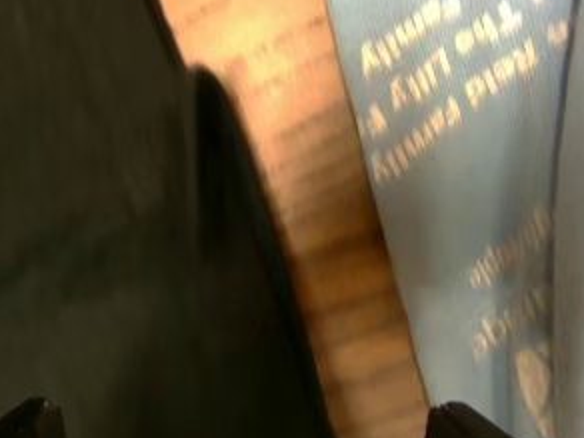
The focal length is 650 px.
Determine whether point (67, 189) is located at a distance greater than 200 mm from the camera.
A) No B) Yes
A)
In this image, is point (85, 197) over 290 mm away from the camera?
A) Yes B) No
B)
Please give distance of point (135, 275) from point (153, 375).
22 mm
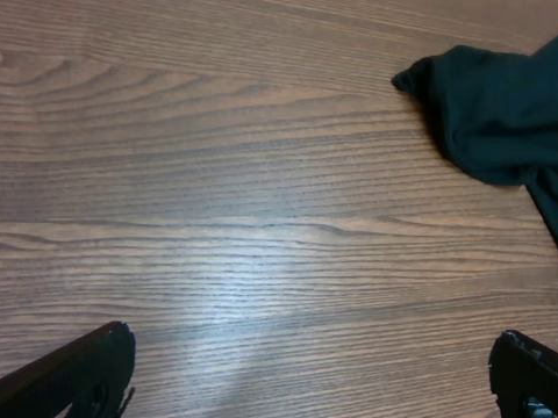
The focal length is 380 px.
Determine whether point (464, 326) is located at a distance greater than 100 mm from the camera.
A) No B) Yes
B)
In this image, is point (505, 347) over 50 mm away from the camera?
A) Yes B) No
A)
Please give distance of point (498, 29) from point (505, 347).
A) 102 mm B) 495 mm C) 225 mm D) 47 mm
B)
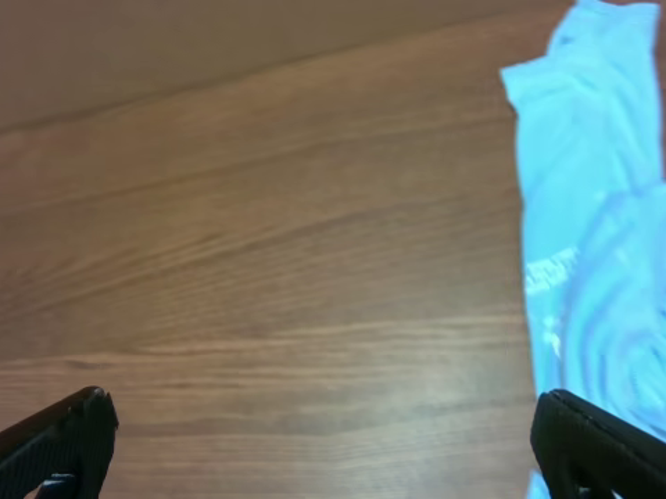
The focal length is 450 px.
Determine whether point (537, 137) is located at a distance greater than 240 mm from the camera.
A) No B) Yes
B)
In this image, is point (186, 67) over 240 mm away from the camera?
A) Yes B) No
A)
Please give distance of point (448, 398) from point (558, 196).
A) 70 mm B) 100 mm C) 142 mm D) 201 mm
D)
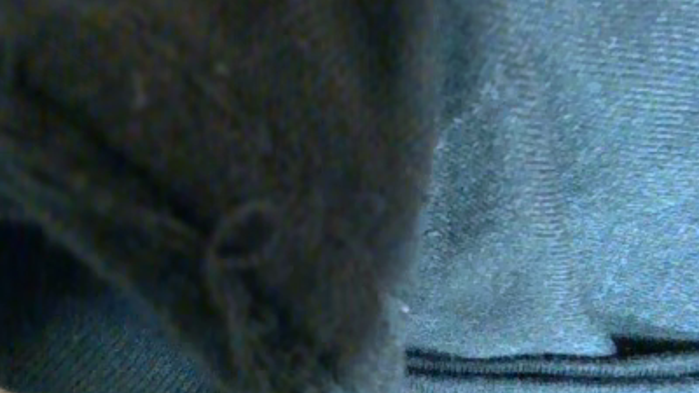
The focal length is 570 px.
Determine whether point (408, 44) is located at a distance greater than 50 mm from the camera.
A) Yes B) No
A)
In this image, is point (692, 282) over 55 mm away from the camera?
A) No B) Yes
B)
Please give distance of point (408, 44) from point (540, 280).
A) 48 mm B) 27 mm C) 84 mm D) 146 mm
A)
